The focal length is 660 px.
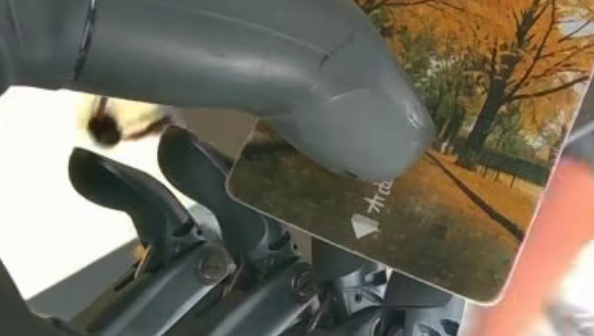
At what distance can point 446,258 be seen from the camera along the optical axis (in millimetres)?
124

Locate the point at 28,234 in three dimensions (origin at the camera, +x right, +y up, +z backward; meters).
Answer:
(-0.199, -0.052, -0.531)

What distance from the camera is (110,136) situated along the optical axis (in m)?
0.478

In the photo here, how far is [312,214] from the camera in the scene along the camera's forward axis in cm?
13.0

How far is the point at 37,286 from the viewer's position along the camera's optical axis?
0.587 metres

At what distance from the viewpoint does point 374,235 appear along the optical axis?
0.416 feet

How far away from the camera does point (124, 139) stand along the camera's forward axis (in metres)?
0.492

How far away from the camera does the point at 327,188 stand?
0.131 m

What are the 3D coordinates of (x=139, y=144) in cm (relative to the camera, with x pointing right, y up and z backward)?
(-11.0, 1.5, -50.3)

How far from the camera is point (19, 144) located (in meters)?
0.463
